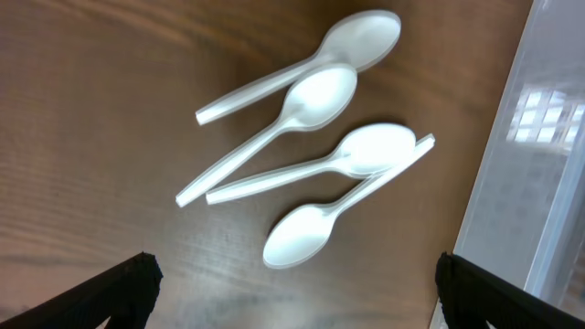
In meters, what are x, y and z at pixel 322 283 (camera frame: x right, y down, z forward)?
(0.024, 0.101, 0.251)

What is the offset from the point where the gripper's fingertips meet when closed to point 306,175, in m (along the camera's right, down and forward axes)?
(0.011, -0.025, 0.145)

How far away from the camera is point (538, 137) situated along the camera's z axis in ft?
0.658

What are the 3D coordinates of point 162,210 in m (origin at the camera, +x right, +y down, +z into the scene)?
(-0.104, 0.036, 0.234)

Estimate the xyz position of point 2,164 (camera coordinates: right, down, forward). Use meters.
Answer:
(-0.219, -0.001, 0.220)

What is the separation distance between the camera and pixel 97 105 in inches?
8.77

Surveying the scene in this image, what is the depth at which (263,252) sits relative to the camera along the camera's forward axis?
0.232 m

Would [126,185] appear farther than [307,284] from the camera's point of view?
No

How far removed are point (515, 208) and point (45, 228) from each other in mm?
348

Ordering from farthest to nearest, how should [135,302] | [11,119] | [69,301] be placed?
[11,119]
[135,302]
[69,301]

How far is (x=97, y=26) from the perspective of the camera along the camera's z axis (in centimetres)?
21.8

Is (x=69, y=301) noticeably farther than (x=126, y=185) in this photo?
No

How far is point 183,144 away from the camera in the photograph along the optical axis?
23.1cm

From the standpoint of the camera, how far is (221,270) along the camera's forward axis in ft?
0.796

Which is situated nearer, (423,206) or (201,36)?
(201,36)

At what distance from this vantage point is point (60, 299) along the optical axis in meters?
0.063

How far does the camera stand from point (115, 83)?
223 millimetres

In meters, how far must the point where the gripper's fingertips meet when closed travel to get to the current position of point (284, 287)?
0.168

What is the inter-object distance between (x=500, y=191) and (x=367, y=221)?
4.03 inches

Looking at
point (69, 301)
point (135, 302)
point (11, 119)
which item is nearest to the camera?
point (69, 301)

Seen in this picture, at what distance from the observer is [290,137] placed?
0.238 m

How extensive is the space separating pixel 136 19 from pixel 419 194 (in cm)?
26.3

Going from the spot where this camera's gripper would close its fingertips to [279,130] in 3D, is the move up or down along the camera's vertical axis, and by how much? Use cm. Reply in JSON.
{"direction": "up", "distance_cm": 6.1}

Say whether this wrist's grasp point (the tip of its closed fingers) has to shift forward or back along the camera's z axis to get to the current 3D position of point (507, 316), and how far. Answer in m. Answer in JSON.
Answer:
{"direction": "back", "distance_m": 0.030}

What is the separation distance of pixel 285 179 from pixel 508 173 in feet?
0.554

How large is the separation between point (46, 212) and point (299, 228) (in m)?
0.196

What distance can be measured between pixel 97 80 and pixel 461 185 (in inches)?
12.03
